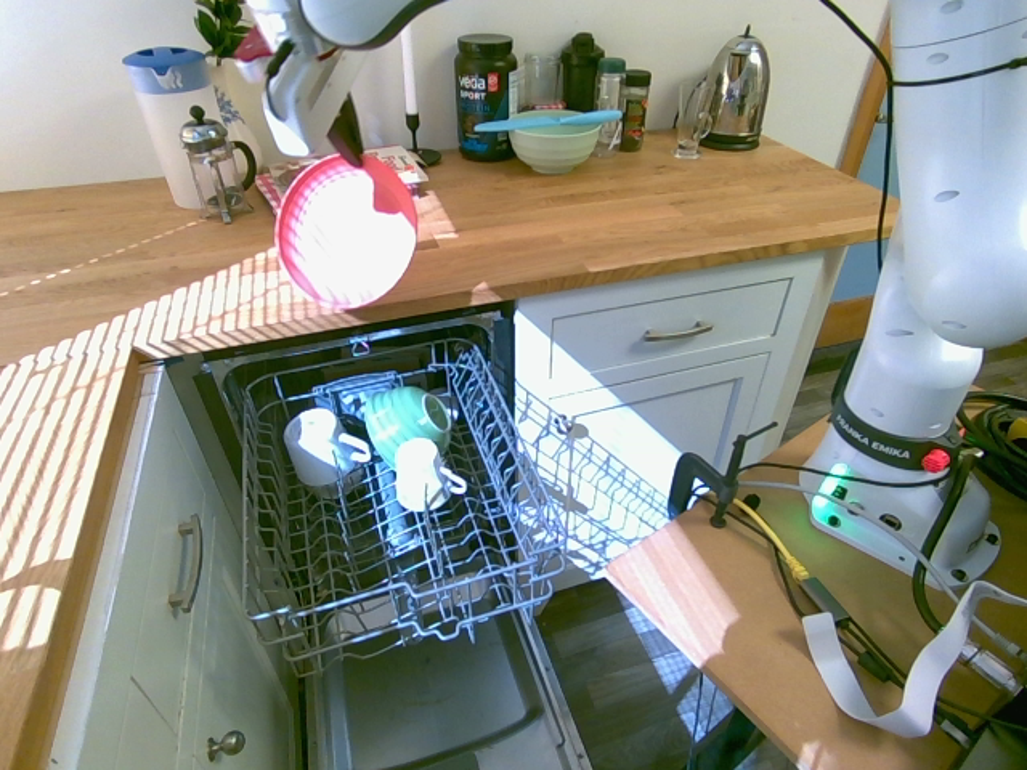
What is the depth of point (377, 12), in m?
0.487
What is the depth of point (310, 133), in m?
0.648
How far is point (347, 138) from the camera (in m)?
0.740
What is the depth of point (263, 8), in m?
0.568
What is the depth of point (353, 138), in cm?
75.5
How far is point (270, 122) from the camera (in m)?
0.623
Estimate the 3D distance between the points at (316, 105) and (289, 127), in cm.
4.9
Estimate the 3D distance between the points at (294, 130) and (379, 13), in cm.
18.1
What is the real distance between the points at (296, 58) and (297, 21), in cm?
12.4
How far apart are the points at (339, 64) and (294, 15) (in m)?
0.195
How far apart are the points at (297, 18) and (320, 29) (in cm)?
1.9
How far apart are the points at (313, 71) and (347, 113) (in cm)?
9.5
